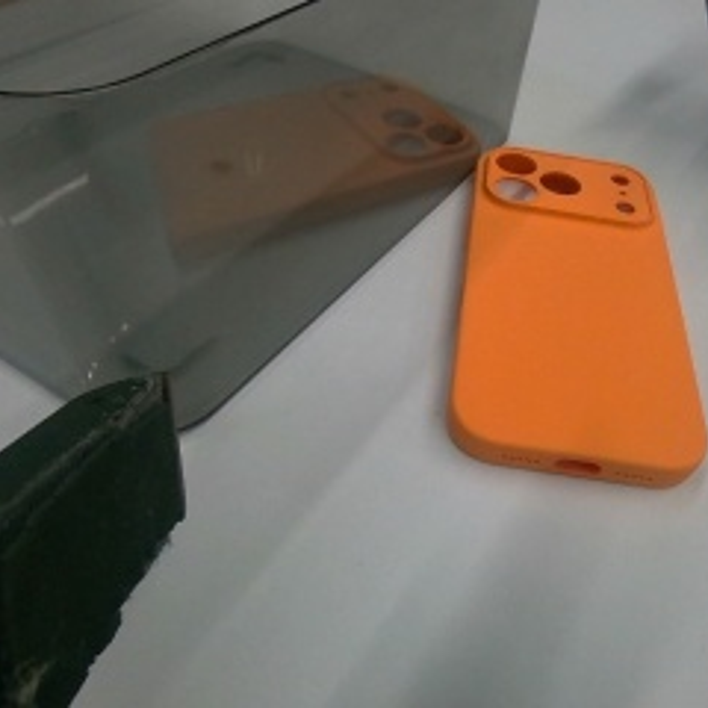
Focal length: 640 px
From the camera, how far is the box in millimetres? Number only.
122
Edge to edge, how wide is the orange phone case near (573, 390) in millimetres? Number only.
73
